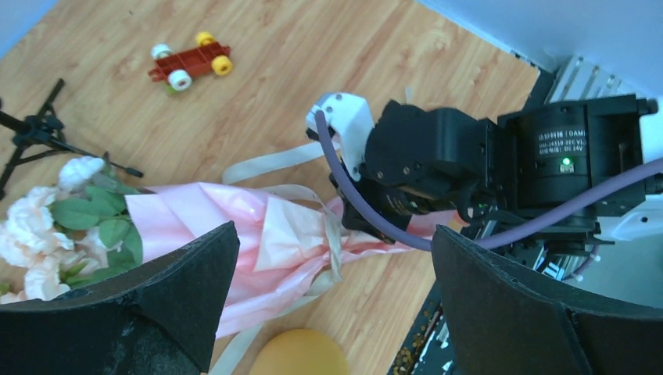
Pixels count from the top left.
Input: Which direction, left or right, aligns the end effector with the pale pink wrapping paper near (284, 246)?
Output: left
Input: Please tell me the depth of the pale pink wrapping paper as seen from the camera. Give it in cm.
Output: 38.7cm
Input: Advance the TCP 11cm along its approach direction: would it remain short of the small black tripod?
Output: yep
